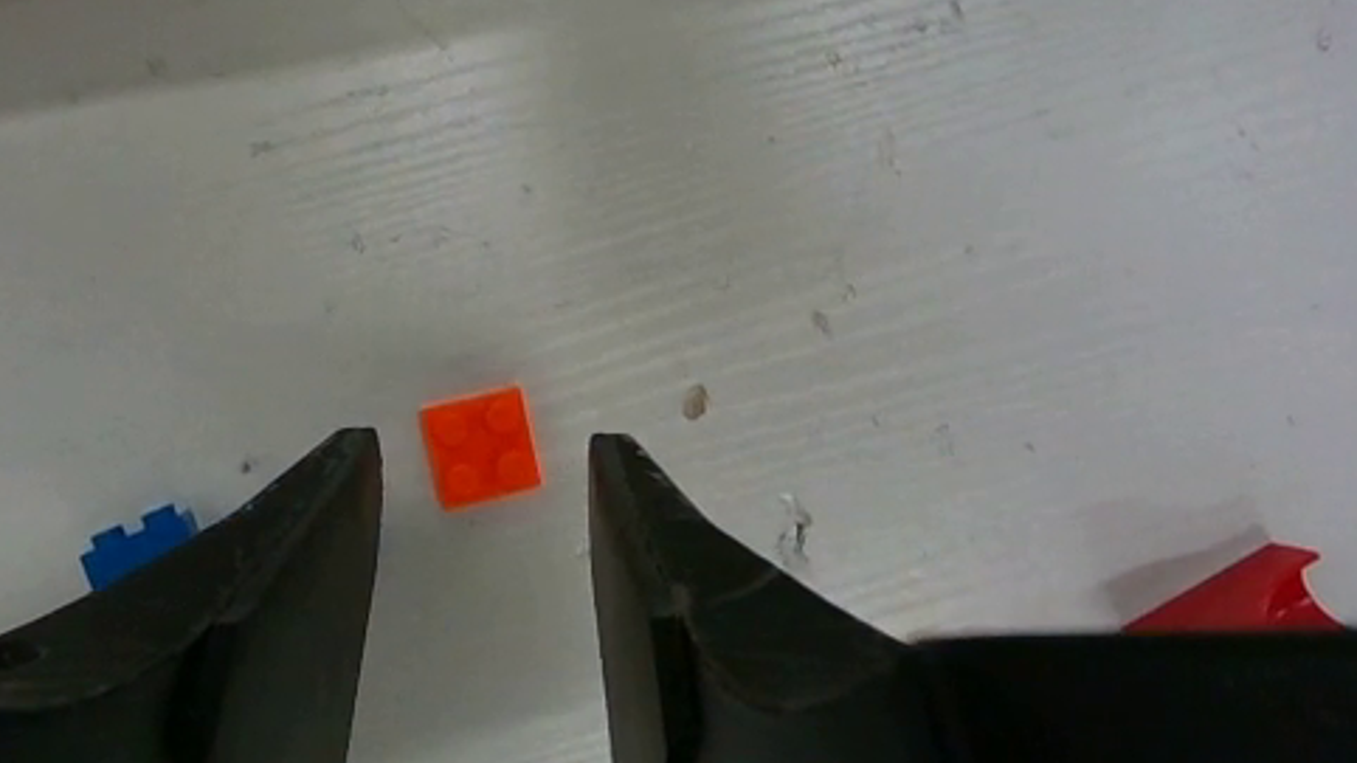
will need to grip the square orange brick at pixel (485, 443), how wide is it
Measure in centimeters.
1.6 centimeters, roughly.
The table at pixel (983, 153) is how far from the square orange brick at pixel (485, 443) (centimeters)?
9.6 centimeters
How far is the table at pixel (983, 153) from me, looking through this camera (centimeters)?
18.3 centimeters, roughly.
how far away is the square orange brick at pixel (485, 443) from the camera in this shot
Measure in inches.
I'd estimate 6.7 inches.
